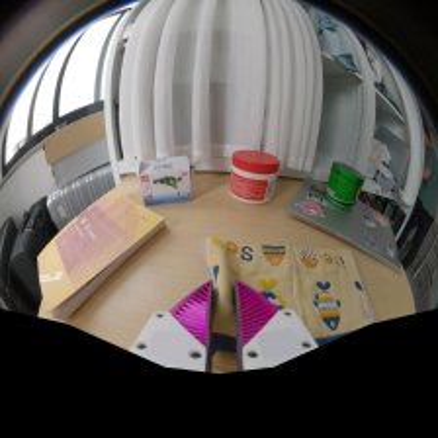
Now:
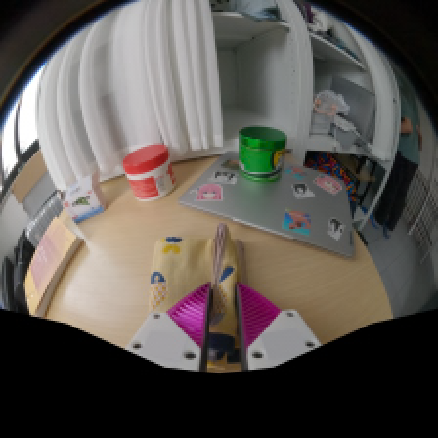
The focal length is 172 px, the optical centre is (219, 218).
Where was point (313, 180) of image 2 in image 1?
[372, 215]
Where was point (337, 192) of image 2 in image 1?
[386, 226]
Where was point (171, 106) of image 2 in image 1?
[285, 122]
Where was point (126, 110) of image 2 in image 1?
[234, 107]
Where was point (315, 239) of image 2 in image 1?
[382, 255]
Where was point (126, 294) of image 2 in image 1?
hidden
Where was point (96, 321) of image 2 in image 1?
hidden
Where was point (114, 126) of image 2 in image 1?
[217, 118]
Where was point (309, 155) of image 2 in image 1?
hidden
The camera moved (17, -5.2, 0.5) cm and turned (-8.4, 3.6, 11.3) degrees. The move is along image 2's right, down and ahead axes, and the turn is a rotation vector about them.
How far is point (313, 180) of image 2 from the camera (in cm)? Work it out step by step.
In image 1: (372, 215)
Lens distortion: too large to triangulate
Depth by eye ≈ 31.4 cm
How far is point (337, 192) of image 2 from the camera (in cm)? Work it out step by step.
In image 1: (386, 226)
Lens distortion: too large to triangulate
Depth by eye ≈ 28.6 cm
